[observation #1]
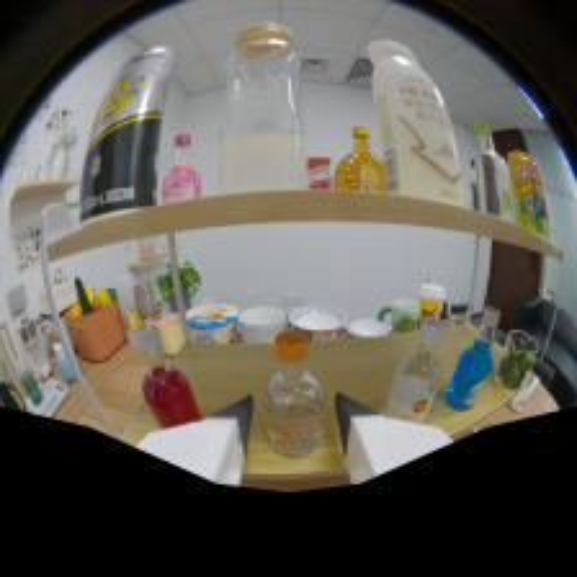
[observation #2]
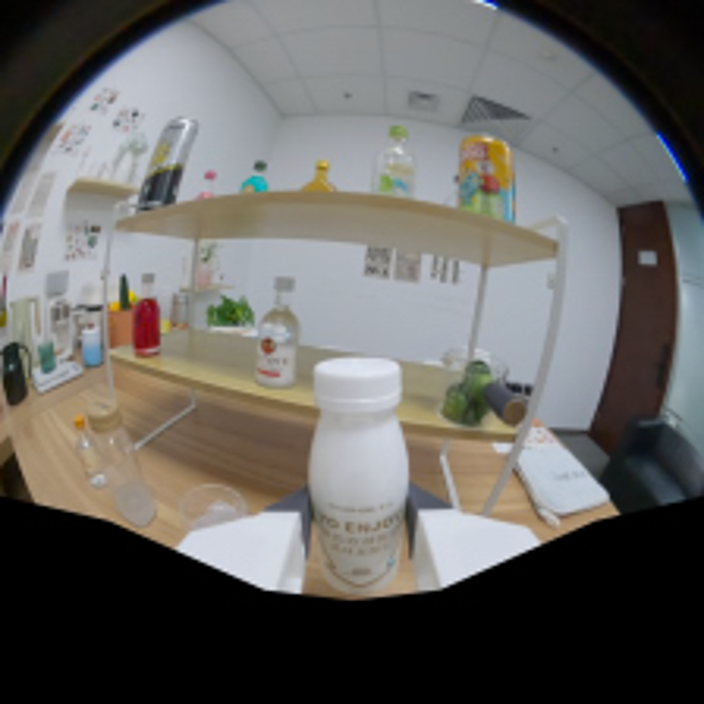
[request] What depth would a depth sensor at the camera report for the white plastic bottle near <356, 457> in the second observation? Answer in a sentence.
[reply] The picture puts the white plastic bottle near <356, 457> in the second observation at a depth of 0.098 m.
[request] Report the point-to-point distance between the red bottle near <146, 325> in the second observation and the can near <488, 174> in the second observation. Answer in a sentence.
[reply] From the red bottle near <146, 325> in the second observation to the can near <488, 174> in the second observation it is 0.381 m.
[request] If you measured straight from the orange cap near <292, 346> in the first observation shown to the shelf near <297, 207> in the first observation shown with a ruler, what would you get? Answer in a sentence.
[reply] The real-world distance between the orange cap near <292, 346> in the first observation shown and the shelf near <297, 207> in the first observation shown is approximately 0.071 m.
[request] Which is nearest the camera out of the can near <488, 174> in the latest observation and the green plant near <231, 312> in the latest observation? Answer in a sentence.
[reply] Comparing the can near <488, 174> in the latest observation with the green plant near <231, 312> in the latest observation, the nearer to the camera is the can.
